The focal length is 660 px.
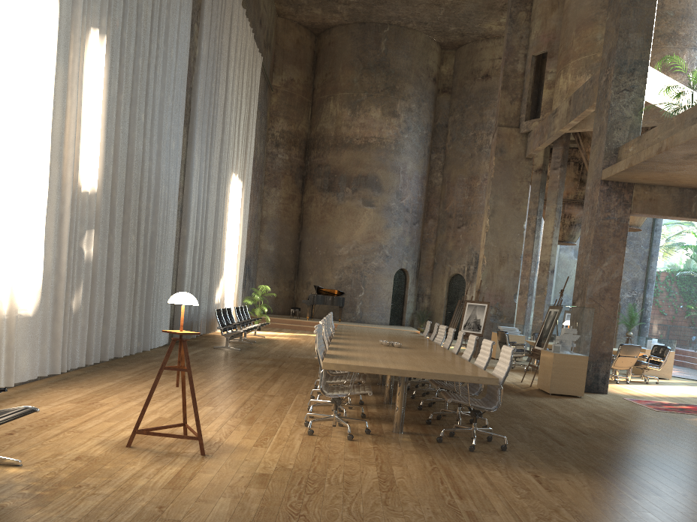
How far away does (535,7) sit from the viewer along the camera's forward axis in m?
19.3

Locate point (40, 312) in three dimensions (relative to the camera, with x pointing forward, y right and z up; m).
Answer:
(7.51, -3.53, -0.59)

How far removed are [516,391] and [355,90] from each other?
1731 cm

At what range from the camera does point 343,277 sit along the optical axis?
2558cm

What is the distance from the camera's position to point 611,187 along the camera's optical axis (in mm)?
12190

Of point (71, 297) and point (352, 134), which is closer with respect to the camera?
point (71, 297)

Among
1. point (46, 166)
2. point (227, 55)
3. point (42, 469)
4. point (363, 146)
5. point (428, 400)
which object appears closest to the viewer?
point (42, 469)

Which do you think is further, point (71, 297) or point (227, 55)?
point (227, 55)

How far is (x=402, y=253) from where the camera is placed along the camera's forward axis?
2616 cm

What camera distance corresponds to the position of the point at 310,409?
7.11m

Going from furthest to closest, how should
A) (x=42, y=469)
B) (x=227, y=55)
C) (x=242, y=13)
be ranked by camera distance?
(x=242, y=13), (x=227, y=55), (x=42, y=469)

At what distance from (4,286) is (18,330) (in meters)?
0.59

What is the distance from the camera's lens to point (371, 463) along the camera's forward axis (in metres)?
5.34

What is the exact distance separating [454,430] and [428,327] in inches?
244

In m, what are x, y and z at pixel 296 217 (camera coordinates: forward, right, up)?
(27.10, -2.11, 1.71)

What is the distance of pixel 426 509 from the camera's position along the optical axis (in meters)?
4.25

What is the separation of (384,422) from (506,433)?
4.53 ft

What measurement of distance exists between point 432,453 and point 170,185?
8.25 metres

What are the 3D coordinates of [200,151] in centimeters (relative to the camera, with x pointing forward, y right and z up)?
(1484, -323, 237)

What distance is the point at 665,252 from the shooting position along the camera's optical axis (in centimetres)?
3476

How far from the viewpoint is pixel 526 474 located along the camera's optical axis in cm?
546

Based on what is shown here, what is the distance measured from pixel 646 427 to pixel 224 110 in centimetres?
1236
